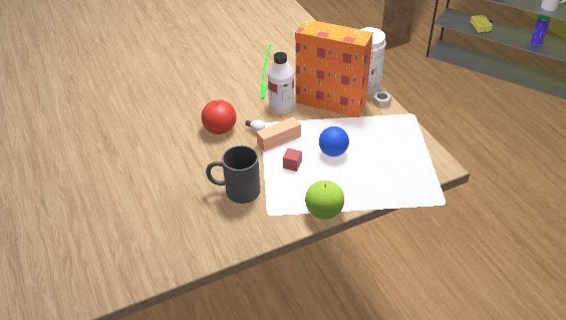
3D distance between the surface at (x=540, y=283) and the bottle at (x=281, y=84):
129 cm
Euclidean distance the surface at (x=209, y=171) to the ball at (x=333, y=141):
27 cm
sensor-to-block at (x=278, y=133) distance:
131 cm
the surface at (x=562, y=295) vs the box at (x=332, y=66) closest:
the box at (x=332, y=66)
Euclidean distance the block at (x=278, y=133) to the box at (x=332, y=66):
19 cm
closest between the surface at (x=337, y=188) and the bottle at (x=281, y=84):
the surface at (x=337, y=188)
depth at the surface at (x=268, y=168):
129 cm
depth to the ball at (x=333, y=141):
126 cm
